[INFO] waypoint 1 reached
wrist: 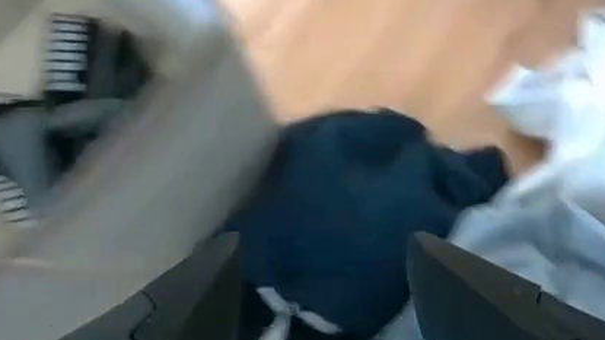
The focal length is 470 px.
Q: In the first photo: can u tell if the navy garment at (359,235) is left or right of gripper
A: right
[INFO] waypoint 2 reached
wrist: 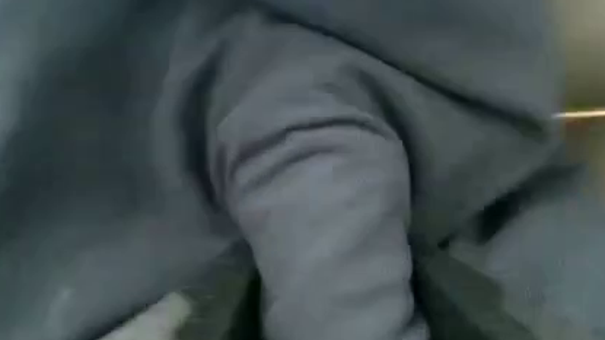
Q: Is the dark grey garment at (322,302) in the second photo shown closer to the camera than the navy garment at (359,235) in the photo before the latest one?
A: yes
